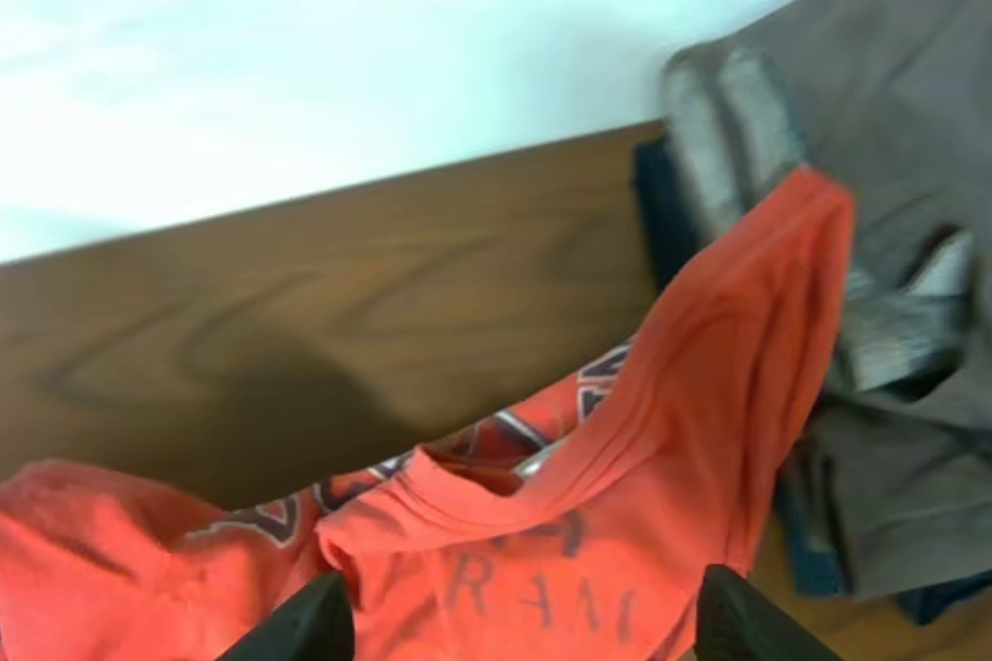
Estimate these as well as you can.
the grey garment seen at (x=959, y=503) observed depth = 23 centimeters
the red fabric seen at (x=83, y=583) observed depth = 22 centimeters
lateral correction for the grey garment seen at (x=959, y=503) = right
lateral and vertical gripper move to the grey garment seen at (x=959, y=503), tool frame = right: 15 centimeters and down: 6 centimeters
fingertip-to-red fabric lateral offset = left: 14 centimeters
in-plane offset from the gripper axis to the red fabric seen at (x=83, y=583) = left: 14 centimeters and down: 8 centimeters
